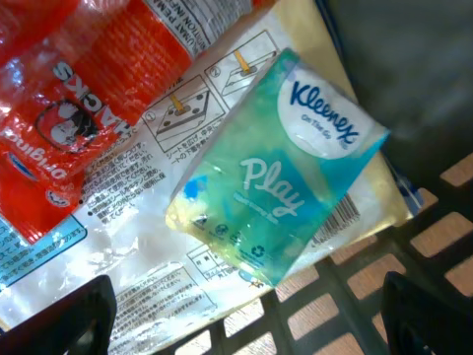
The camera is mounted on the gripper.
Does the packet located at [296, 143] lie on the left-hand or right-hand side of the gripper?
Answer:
right
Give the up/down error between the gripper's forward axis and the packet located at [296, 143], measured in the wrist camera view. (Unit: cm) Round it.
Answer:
3 cm up
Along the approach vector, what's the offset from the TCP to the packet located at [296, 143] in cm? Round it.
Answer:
4 cm
